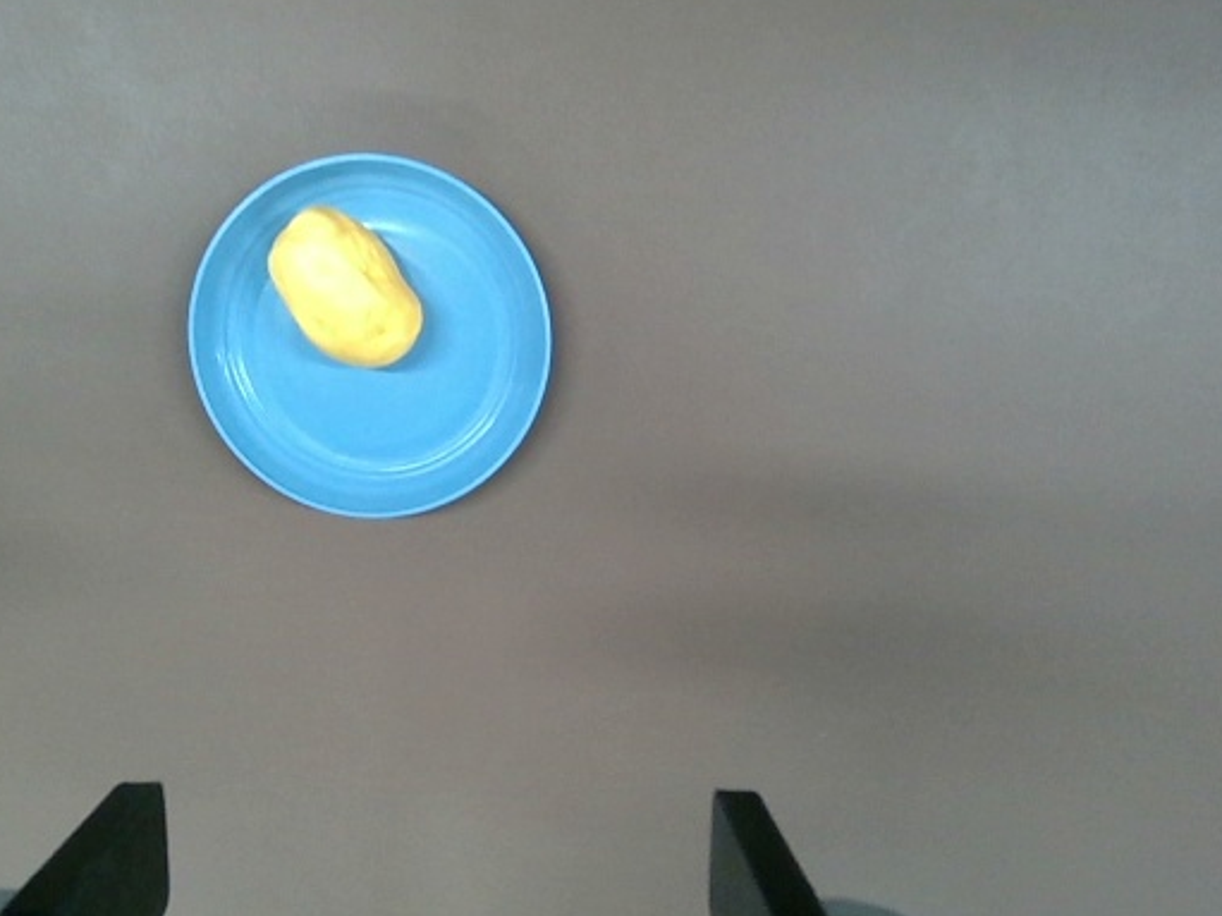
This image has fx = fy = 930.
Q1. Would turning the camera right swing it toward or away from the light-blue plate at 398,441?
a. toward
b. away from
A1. b

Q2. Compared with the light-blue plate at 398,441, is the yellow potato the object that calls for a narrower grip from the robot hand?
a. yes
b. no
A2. a

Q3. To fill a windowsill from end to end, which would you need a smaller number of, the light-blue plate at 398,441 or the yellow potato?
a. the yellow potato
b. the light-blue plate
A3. b

